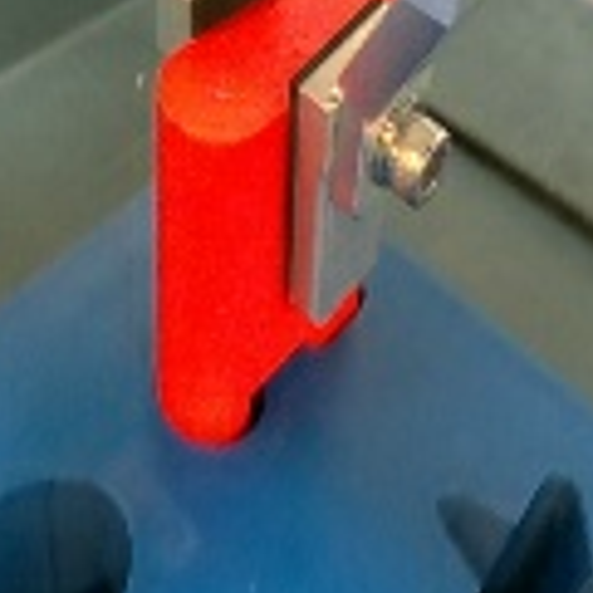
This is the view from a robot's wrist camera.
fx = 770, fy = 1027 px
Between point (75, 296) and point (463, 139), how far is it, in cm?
19.0
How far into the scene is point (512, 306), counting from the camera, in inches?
10.4
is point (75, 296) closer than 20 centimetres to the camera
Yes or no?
Yes.
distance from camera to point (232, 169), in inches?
4.7
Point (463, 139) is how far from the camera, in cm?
31.0
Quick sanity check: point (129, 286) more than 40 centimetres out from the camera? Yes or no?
No.
